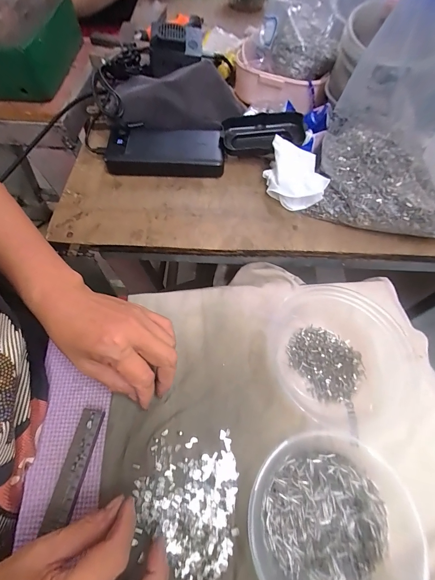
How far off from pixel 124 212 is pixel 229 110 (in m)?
0.220

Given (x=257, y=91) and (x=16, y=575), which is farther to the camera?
(x=257, y=91)

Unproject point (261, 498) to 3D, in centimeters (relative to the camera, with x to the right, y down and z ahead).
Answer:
(3.6, 16.8, 23.2)

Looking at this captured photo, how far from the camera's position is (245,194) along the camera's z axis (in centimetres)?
38.0

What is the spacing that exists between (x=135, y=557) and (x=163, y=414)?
0.337 feet

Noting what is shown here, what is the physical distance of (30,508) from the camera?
237 mm

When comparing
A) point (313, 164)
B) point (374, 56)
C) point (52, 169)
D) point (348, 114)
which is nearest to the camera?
point (374, 56)

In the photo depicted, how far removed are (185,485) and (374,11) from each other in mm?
579

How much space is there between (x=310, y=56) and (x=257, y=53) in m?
0.136

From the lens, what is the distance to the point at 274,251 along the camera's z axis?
342 millimetres

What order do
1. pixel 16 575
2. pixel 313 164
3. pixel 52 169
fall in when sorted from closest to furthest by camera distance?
pixel 16 575
pixel 313 164
pixel 52 169

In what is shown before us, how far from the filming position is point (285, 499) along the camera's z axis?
23.0cm

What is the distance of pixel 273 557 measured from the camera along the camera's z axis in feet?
0.706

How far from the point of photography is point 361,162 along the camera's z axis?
13.02 inches

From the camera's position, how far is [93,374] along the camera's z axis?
24.4 cm

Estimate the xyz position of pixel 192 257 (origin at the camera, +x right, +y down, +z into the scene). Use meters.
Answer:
(-0.034, -0.045, 0.394)

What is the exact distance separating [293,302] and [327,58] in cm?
35.3

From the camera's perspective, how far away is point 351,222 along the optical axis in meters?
0.345

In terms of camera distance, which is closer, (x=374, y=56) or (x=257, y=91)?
(x=374, y=56)

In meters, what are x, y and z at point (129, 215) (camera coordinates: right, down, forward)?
(-0.109, -0.092, 0.357)

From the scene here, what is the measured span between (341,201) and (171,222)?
20.5 centimetres

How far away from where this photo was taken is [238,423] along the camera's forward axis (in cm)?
27.1

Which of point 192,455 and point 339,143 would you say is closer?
point 192,455
